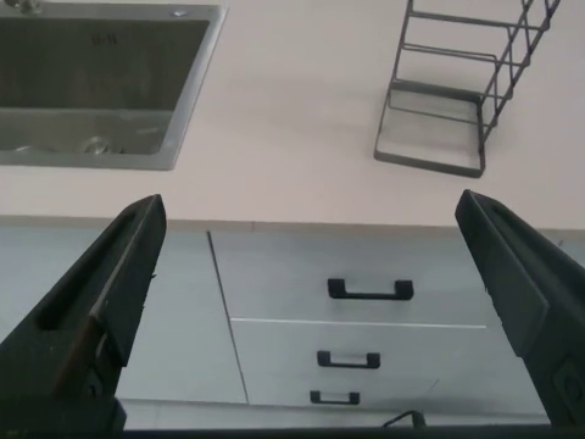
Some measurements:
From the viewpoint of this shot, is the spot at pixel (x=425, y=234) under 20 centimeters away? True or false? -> False.
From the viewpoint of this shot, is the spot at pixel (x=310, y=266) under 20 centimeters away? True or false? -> False.
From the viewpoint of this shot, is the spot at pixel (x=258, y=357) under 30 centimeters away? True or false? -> False.
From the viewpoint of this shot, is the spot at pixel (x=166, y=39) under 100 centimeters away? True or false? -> True.
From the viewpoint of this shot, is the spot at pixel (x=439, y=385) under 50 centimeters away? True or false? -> False.
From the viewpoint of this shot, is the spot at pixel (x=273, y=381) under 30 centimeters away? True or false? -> False.
